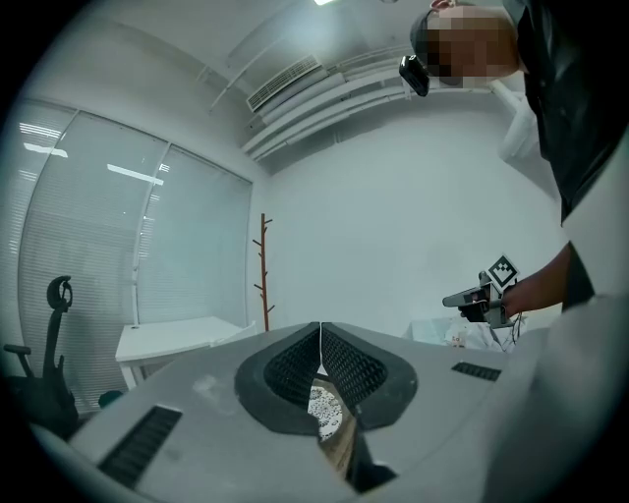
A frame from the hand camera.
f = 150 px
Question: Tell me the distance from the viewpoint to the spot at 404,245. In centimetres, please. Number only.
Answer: 107.4

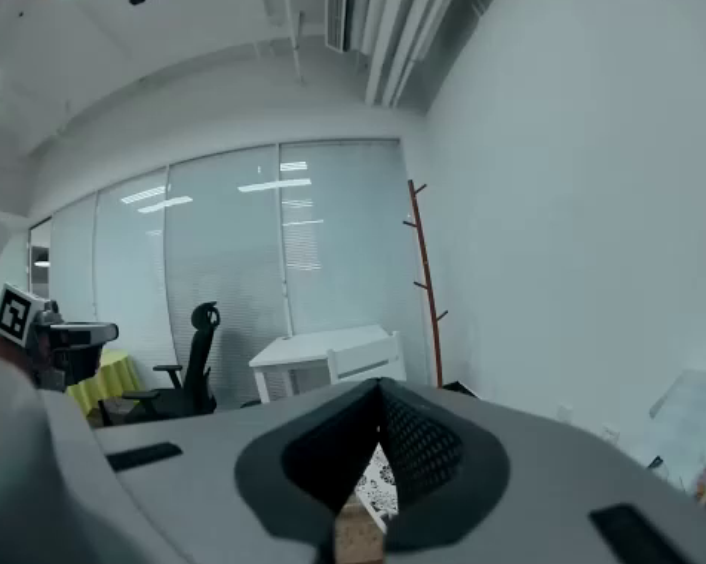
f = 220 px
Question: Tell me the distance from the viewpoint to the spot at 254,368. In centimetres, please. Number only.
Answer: 113.3

